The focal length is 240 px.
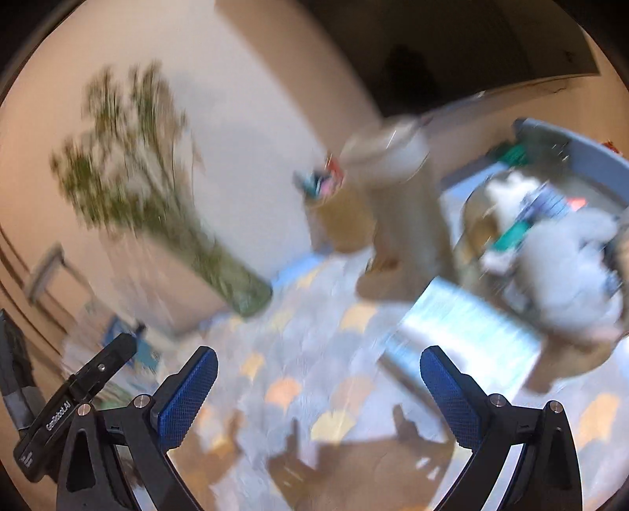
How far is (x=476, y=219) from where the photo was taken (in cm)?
26.0

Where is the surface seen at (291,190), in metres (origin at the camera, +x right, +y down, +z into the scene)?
(-0.048, -0.163, 0.430)

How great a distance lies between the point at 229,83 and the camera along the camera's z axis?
0.287 m

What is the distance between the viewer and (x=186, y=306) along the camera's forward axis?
0.563 metres

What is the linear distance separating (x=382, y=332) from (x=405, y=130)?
0.761ft

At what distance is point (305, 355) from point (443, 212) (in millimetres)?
260

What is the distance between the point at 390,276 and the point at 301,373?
0.190 meters

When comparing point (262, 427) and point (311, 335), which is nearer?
point (262, 427)

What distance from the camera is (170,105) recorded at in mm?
284

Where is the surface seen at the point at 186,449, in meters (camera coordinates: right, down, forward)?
(-0.244, 0.322, 0.312)

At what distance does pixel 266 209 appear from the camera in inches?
17.59

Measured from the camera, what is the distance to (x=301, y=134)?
369mm

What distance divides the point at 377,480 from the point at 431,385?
175 mm

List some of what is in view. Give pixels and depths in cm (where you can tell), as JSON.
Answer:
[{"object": "grey-blue basket", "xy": [582, 138]}, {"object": "tan pen holder", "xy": [342, 220], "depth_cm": 38.1}]

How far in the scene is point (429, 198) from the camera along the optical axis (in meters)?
0.185

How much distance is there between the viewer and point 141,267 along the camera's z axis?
472 millimetres

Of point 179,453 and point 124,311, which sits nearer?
point 179,453

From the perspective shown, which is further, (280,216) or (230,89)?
(280,216)
